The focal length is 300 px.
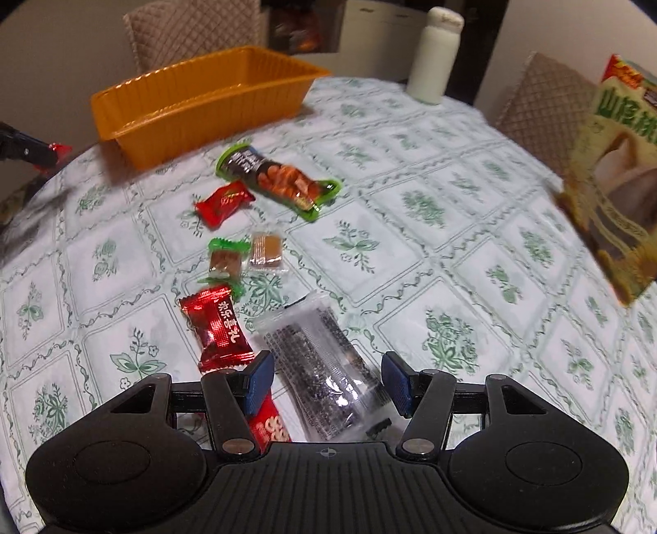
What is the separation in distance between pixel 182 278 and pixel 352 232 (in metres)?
0.133

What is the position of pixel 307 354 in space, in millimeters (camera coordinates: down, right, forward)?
(36, -11, 156)

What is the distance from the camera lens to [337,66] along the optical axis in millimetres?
1889

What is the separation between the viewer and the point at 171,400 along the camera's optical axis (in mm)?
77

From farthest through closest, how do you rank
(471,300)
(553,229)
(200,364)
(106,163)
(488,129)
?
(488,129) → (553,229) → (106,163) → (471,300) → (200,364)

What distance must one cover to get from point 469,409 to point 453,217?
224mm

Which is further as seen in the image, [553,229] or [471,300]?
[553,229]

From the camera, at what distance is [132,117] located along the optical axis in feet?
1.080

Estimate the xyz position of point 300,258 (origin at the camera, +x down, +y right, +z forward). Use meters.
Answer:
(-0.019, -0.020, 0.219)

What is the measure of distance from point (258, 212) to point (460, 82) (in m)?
3.163

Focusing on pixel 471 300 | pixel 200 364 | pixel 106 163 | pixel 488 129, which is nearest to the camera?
pixel 200 364

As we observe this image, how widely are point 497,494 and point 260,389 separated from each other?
0.281ft

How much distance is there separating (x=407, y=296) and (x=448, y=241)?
76 millimetres

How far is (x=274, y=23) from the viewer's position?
5.362ft

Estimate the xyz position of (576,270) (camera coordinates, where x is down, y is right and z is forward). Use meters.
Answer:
(-0.015, 0.274, 0.257)

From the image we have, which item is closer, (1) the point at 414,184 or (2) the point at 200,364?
(2) the point at 200,364

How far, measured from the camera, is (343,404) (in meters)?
0.143

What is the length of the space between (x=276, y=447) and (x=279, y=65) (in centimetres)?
45.4

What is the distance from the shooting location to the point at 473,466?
4.7cm

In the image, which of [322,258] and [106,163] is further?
[106,163]

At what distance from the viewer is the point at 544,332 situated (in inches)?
8.10

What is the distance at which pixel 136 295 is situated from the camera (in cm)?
18.4

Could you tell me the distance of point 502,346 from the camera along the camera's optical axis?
19.4cm
